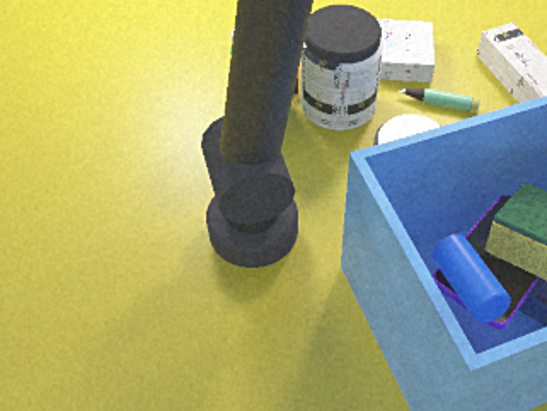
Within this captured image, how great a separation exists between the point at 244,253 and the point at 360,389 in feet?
0.552

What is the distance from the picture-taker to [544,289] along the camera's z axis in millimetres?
618

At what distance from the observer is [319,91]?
0.746m

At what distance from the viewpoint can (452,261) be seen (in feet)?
1.695

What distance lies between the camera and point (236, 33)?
0.507 metres

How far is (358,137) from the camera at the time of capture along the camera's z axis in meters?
0.784

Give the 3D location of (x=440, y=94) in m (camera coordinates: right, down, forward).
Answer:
(0.197, -0.130, 0.798)

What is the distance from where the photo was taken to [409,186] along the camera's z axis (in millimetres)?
597

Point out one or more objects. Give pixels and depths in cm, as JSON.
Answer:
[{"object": "cylinder", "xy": [471, 278], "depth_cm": 49.9}, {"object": "jar", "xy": [341, 67], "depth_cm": 71.3}]

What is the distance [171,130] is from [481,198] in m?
0.357

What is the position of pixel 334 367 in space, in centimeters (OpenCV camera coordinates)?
(5.6, 14.8, 61.5)

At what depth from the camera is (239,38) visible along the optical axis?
0.502 metres

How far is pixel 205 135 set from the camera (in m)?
0.630
